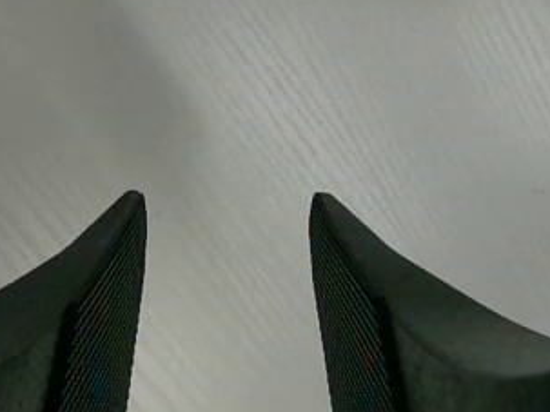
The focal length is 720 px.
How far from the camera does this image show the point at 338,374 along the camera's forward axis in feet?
0.384

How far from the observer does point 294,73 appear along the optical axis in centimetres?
23.6

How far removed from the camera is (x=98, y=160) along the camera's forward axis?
23.1 centimetres

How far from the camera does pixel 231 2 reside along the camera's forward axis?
226 millimetres

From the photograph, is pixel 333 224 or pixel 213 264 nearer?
pixel 333 224

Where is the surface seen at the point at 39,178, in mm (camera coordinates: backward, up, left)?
(-229, 9, 77)

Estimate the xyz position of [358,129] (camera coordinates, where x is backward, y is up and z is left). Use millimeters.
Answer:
(-244, 26, -28)

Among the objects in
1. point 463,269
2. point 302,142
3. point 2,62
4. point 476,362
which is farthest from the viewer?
point 463,269

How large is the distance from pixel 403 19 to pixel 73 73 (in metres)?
0.111

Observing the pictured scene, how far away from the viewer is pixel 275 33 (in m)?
0.231

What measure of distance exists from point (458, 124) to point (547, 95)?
34 mm

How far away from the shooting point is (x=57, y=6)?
0.217 metres

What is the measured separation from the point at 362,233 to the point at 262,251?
0.413 ft

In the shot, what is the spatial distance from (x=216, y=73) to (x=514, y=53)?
10.4cm

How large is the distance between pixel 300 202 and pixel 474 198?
63 millimetres

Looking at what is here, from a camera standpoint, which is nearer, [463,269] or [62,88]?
[62,88]

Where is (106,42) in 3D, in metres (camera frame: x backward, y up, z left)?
(-0.222, 0.052, 0.054)

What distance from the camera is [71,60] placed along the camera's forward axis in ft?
0.728

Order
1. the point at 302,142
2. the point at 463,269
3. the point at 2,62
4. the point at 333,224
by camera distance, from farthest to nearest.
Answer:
the point at 463,269 > the point at 302,142 > the point at 2,62 > the point at 333,224

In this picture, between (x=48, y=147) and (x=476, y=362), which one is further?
(x=48, y=147)

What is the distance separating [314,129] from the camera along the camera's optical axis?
0.242 m

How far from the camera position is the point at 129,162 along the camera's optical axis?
233 mm
